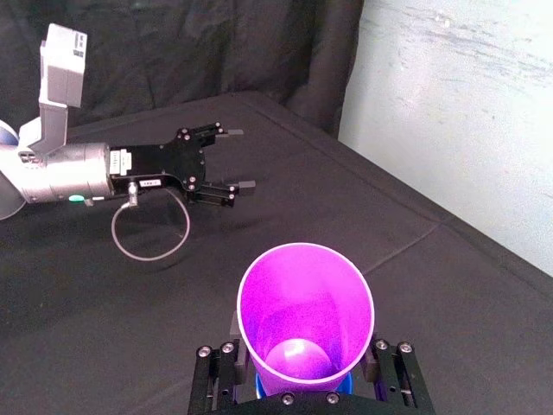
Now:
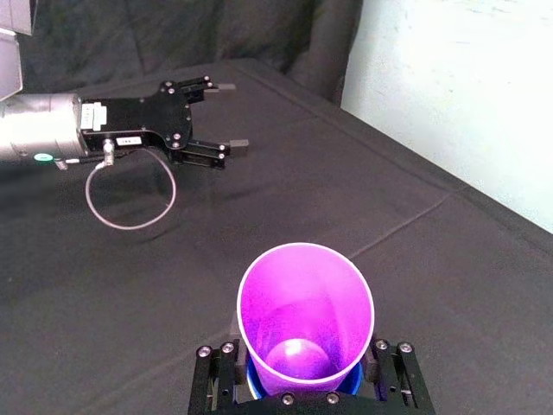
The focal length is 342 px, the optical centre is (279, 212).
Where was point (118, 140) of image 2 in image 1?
[141, 182]
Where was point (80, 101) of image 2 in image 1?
[109, 148]
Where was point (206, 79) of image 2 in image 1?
[218, 125]
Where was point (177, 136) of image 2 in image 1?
[192, 179]
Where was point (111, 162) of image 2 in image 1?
[135, 203]
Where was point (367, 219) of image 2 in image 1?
[362, 248]
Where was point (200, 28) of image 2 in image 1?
[207, 66]
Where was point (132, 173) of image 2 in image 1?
[147, 204]
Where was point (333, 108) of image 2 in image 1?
[331, 141]
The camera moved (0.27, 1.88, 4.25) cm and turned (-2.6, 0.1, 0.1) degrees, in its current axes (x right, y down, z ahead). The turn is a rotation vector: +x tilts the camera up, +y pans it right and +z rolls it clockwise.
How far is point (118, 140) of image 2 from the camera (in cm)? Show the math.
In image 1: (141, 182)
Lens distortion: small
Without the rotation = (141, 182) rotated by (2.6, -0.1, -0.1) degrees = (140, 167)
Shift in y = 167 − 140 = 27 px
Pixels from centre = 167 − 212 = -45 px
Depth = (focal length × move down − pixels from centre × move ahead) / shift = (342 × 1.88 − (-45) × 4.25) / 27 = (642.96 − (-191.25)) / 27 = 834.21 / 27 = 30.9 cm
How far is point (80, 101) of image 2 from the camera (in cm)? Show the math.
In image 1: (109, 148)
Lens distortion: small
Without the rotation = (109, 148) rotated by (2.6, -0.1, -0.1) degrees = (106, 132)
Shift in y = 132 − 101 = 31 px
Pixels from centre = 132 − 212 = -80 px
Depth = (focal length × move down − pixels from centre × move ahead) / shift = (342 × 1.88 − (-80) × 4.25) / 31 = (642.96 − (-340)) / 31 = 982.96 / 31 = 31.7 cm
